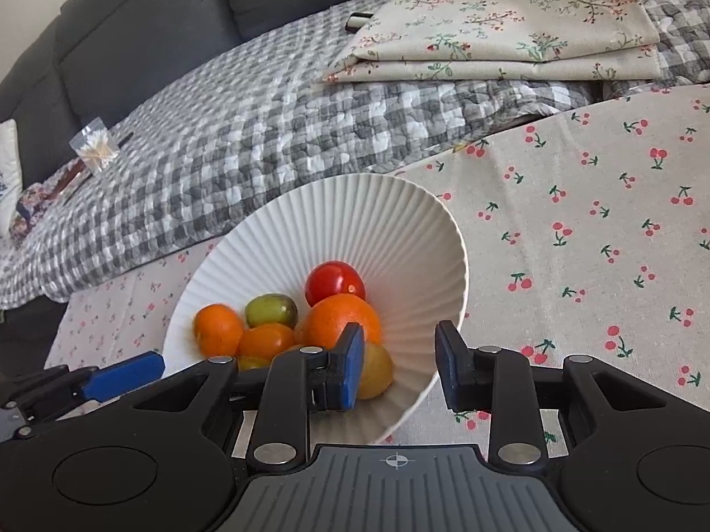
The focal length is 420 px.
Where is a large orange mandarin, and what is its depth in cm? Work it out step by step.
Location: (327, 318)
Endpoints: (303, 325), (378, 316)
Size in pixels = √((378 − 303)² + (325 − 316)²) = 76 px
Actual size ≈ 3.9 cm
Depth = focal length × actual size / size in pixels = 420 × 3.9 / 76 = 21.6 cm
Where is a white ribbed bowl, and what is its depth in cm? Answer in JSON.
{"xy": [383, 224], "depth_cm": 26.7}
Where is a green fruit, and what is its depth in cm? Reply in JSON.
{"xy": [268, 308], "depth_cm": 25.5}
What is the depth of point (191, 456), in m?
0.052
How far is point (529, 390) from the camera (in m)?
0.076
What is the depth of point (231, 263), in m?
0.296
